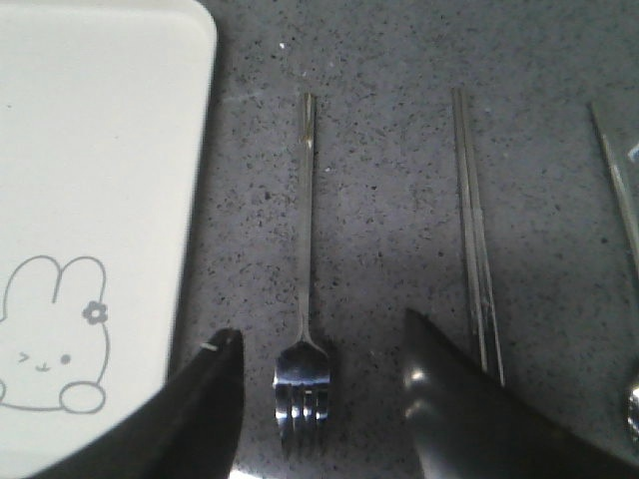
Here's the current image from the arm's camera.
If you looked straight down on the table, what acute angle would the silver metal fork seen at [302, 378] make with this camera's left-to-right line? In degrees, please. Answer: 89 deg
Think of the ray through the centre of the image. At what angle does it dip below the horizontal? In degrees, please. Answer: 72 deg
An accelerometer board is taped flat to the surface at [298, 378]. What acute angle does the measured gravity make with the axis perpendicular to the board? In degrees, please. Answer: 9 deg
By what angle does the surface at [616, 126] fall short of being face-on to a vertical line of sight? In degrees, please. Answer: 2 deg
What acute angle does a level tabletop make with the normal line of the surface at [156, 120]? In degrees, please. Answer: 90 deg
